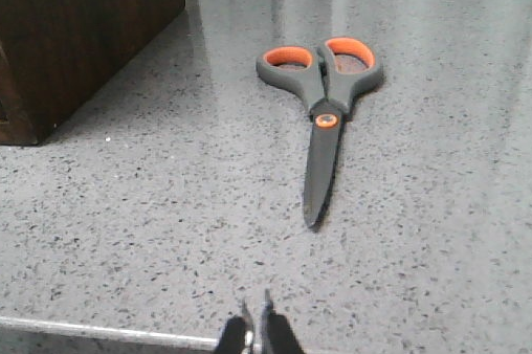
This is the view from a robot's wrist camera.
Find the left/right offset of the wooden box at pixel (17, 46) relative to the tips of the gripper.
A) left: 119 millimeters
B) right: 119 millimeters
A) left: 119 millimeters
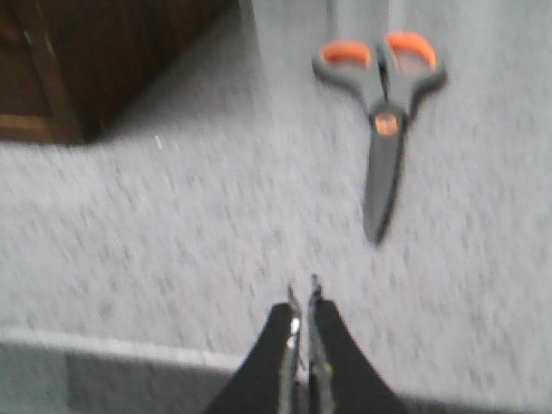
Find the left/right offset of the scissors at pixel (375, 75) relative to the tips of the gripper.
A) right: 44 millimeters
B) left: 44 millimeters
A) right: 44 millimeters
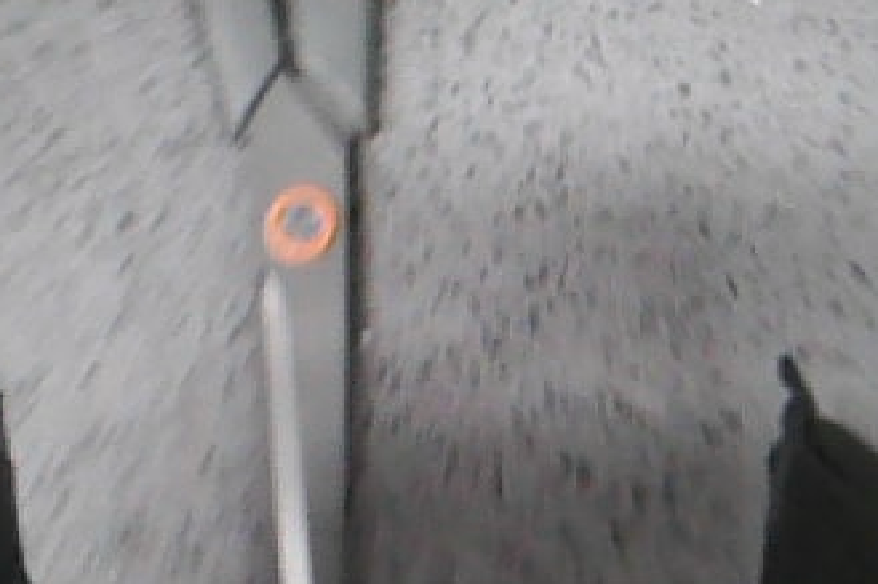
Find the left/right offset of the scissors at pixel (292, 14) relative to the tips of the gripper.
left: 17 millimeters
